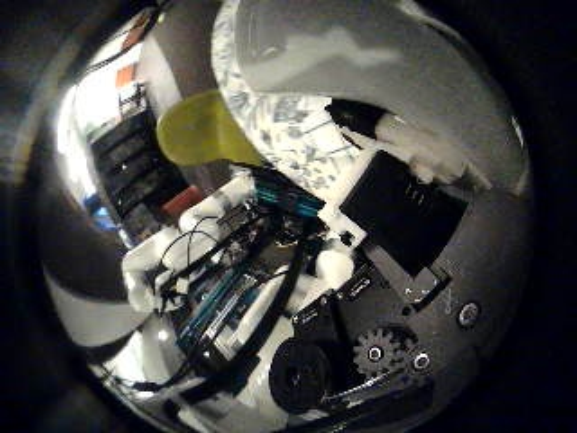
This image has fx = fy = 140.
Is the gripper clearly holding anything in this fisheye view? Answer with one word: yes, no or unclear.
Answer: Unclear
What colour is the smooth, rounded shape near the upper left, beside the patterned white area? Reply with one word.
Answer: Yellow
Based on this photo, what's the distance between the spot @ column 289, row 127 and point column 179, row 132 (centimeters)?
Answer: ~77.6 centimetres
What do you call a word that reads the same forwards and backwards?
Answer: A palindrome
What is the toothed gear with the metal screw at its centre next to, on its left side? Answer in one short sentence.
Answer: It is next to a round black wheel-like part.
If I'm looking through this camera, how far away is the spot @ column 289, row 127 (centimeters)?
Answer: ~29.2 centimetres
